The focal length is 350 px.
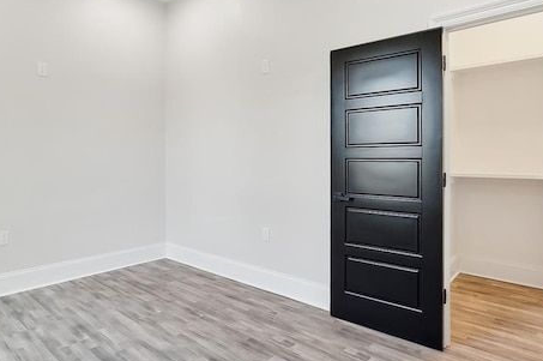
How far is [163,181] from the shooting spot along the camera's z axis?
4.51m

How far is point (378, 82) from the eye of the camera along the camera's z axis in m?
2.67

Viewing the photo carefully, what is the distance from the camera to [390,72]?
2.61m

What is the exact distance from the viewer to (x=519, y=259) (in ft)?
12.9

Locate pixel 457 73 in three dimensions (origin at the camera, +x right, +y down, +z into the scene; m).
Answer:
(2.07, -1.22, 4.14)

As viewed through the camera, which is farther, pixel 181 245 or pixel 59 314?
pixel 181 245

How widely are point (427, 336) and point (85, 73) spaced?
13.1 feet

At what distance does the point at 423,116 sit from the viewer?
8.19 ft

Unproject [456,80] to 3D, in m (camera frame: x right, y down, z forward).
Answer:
(2.07, -1.14, 4.16)

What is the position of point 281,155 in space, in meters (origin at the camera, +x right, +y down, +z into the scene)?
(0.08, -0.25, 3.38)

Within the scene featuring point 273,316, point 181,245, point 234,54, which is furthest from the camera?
point 181,245

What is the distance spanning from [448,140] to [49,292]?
12.1ft

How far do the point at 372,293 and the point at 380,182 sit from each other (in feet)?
2.73

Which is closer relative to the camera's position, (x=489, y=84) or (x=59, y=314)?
(x=59, y=314)

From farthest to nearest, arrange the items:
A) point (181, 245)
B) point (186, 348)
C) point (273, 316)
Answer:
point (181, 245)
point (273, 316)
point (186, 348)

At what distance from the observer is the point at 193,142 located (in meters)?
4.18

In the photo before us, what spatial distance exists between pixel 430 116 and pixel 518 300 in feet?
7.00

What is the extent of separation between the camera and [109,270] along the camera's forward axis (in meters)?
3.91

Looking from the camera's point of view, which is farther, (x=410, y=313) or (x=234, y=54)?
(x=234, y=54)

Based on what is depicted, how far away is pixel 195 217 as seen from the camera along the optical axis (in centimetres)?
420

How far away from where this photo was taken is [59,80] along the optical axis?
3430 millimetres

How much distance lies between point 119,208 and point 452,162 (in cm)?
392

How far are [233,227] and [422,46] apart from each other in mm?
2444
